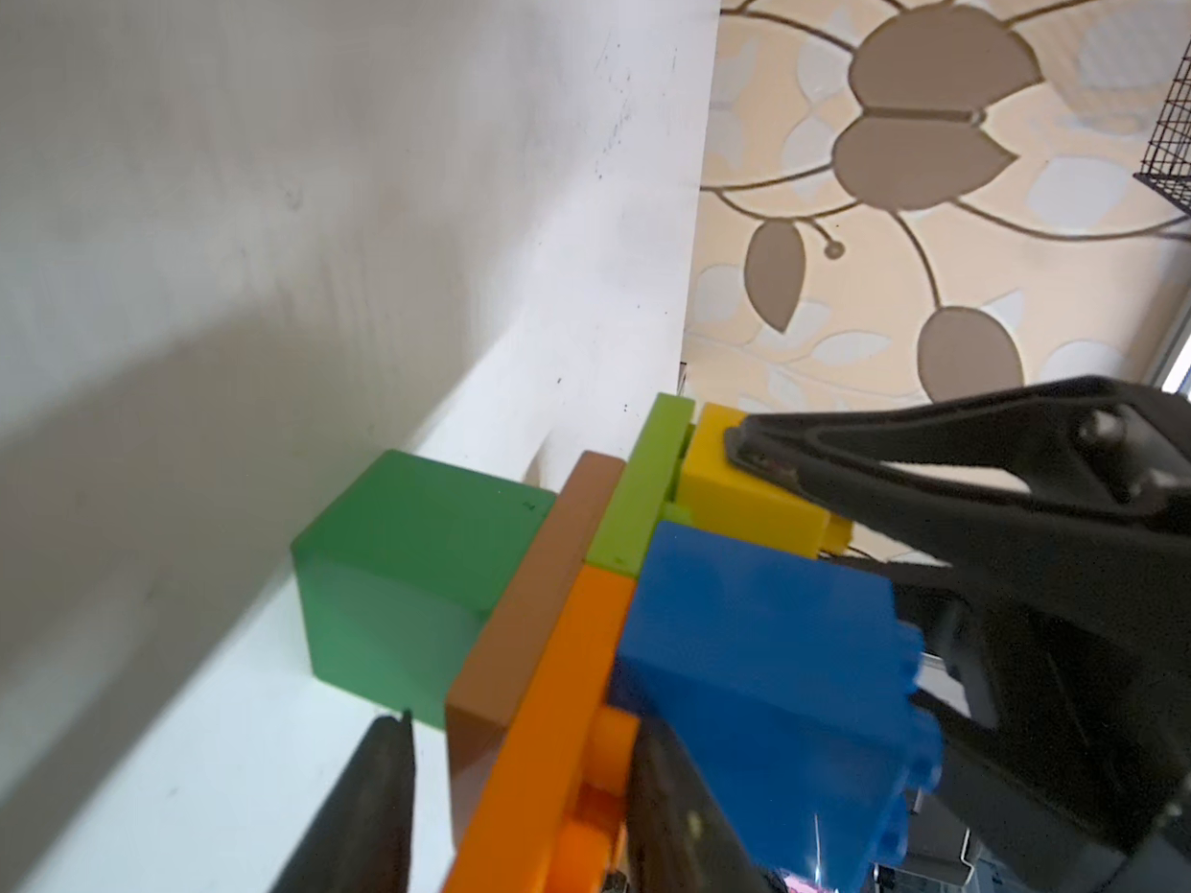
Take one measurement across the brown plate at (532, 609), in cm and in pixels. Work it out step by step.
Actual span ≈ 6.4 cm
Opposite edges: (450, 776), (592, 452)
Span in the image = √((592 − 450)² + (776 − 452)²) = 354 px
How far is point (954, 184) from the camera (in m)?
0.550
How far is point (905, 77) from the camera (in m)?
0.529
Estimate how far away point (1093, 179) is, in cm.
51.4
